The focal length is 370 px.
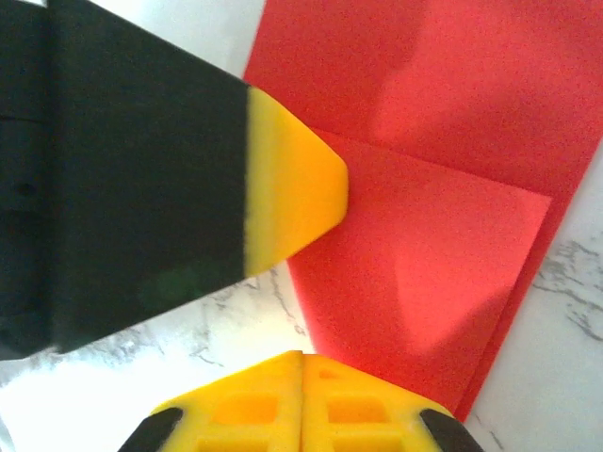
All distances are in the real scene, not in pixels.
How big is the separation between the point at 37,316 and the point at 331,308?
0.07 m

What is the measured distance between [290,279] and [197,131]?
0.194 feet

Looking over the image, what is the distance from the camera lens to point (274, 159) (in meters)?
0.07

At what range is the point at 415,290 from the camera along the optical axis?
89 millimetres

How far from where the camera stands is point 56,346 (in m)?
0.07

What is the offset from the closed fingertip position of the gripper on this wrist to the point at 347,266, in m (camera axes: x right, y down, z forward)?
(0.012, -0.026, 0.006)

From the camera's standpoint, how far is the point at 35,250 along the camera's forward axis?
0.213ft

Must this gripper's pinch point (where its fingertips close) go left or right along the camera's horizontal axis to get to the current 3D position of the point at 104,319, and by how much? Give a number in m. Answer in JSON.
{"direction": "left", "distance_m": 0.034}

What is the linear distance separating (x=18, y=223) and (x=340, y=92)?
3.14 inches

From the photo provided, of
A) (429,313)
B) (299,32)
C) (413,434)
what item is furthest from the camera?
(299,32)

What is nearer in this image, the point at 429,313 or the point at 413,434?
the point at 413,434

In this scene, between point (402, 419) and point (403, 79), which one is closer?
point (402, 419)

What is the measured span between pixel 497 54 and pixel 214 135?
0.208 feet

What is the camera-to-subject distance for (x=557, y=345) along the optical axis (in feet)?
0.24

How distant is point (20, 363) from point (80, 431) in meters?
0.08

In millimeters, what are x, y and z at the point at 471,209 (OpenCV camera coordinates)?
(38, -4, 82)

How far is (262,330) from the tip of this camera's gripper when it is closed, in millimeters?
28

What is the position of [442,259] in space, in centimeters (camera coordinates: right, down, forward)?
(3.2, 0.7, 8.5)

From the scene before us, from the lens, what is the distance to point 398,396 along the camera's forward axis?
0.07 m

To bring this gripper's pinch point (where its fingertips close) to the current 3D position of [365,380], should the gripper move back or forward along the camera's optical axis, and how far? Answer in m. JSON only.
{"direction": "back", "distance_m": 0.019}

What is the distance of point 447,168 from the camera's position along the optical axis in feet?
0.28

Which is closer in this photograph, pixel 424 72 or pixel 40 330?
pixel 40 330

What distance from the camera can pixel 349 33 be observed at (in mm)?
100

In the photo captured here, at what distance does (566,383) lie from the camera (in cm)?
7.2

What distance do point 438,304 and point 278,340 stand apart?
51 mm

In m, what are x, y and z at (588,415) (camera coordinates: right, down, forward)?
(0.055, 0.036, 0.070)

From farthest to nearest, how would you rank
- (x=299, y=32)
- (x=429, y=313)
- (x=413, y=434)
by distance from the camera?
(x=299, y=32)
(x=429, y=313)
(x=413, y=434)
